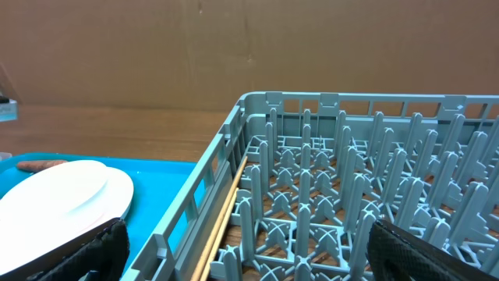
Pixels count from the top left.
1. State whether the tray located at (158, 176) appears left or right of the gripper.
left
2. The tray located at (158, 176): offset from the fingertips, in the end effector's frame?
left: 149 mm, down: 159 mm, forward: 282 mm
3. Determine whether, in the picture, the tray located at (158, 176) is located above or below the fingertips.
above
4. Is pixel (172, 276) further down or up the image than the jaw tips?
down
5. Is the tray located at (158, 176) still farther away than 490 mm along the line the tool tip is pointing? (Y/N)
N
